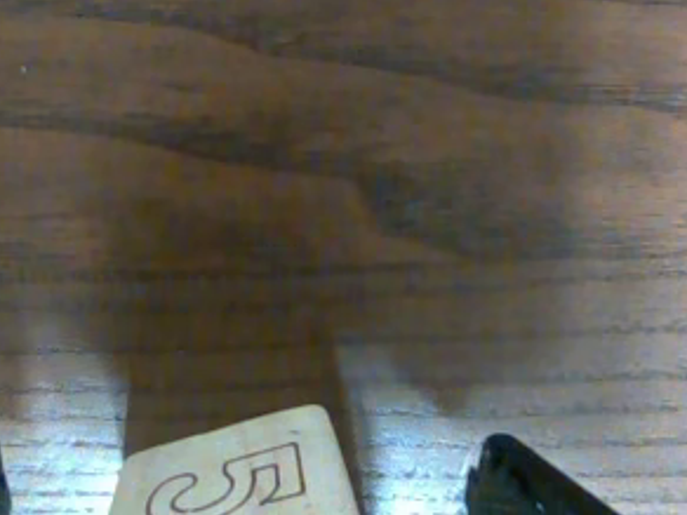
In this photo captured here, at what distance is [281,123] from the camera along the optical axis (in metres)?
0.098

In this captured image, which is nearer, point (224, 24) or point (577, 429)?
point (224, 24)

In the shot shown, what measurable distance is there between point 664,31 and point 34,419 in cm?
9.8

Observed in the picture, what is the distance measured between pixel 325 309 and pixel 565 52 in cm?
4.5

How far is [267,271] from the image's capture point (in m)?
0.102

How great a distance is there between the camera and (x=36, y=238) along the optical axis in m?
0.097

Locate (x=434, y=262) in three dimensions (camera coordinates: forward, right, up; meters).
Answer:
(0.106, 0.012, 0.000)

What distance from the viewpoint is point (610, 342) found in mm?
112

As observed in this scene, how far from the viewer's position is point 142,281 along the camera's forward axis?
100 millimetres

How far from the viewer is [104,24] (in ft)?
0.301

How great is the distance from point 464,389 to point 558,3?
0.172ft

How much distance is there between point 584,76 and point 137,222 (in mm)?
61

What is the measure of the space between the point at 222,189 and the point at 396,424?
0.041 m

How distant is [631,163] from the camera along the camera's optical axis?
0.348 feet

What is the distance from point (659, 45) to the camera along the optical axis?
103mm

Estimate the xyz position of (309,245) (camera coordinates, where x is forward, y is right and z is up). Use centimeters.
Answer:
(10.2, -0.5, 0.2)

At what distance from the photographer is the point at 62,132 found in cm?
9.4

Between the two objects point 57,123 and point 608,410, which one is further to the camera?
point 608,410

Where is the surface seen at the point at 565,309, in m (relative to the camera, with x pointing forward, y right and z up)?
(0.110, 0.030, -0.007)
